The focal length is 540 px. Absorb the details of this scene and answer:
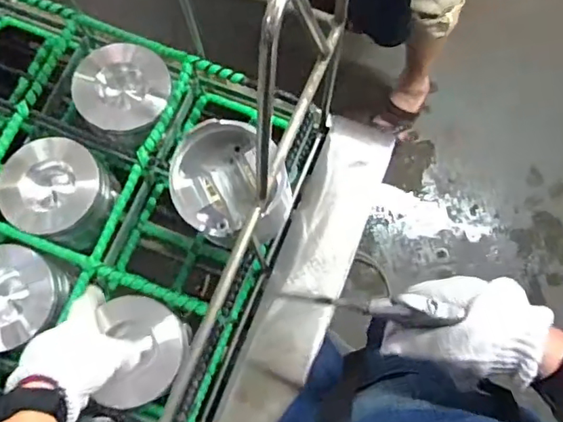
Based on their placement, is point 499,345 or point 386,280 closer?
point 499,345

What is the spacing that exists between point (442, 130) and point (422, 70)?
0.205 m

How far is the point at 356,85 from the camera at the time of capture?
4.465 feet

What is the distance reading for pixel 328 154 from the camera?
0.693 meters

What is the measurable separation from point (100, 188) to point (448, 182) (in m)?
0.985

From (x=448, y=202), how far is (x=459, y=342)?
1.018 m

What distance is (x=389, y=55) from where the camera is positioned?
50.36 inches

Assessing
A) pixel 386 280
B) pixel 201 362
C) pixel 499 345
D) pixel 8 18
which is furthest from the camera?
pixel 386 280

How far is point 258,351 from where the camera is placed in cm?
62.4

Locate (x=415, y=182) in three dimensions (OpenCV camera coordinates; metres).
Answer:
(0.347, -0.074, 1.368)

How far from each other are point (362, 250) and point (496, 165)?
1.411ft

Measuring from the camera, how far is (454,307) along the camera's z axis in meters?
0.406

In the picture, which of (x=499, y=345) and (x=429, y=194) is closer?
(x=499, y=345)

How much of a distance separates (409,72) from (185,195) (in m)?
0.927

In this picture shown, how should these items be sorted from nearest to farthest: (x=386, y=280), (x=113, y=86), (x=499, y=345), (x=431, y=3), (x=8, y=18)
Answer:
(x=499, y=345) < (x=113, y=86) < (x=8, y=18) < (x=431, y=3) < (x=386, y=280)

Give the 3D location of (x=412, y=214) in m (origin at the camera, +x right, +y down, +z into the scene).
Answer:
(0.333, 0.009, 1.349)

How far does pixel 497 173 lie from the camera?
1361 mm

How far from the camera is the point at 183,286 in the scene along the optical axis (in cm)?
68.2

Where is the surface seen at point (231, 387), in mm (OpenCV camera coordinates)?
(-57, 202, 625)

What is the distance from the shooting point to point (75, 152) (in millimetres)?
683

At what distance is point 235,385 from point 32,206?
30.5cm

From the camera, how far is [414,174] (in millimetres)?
1375
